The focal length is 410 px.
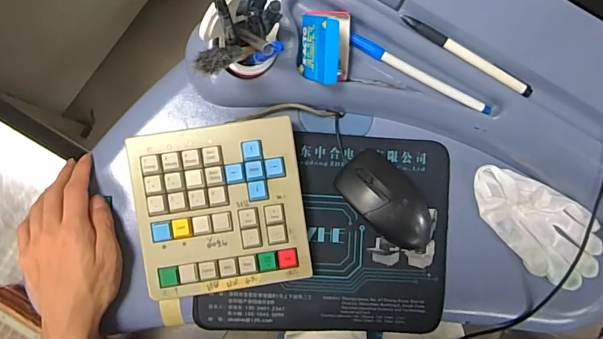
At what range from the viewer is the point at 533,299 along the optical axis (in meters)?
0.43

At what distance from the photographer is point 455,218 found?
0.43m

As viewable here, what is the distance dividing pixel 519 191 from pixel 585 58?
14.7 centimetres

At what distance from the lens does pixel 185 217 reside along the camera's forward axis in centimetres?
38.2

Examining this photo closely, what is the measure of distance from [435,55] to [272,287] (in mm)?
271

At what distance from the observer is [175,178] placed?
380 mm

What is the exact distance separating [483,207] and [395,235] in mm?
101

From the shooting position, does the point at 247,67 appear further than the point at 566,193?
No

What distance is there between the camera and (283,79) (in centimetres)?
39.0

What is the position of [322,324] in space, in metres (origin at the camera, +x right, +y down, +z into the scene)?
(0.021, 0.159, 0.421)

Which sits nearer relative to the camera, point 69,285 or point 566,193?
point 69,285

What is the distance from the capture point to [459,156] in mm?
427

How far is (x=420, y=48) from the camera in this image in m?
0.38

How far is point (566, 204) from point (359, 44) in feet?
0.88

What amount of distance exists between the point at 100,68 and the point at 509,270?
1.03 metres

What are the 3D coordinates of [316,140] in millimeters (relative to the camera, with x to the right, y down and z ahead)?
(15, -29, 422)

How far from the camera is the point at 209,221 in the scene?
38.5cm

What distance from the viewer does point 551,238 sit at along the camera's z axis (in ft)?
1.39

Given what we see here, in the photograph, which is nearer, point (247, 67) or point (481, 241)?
point (247, 67)

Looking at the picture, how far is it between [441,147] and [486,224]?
93mm

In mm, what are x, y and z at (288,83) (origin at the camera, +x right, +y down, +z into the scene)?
(-13, -82, 391)
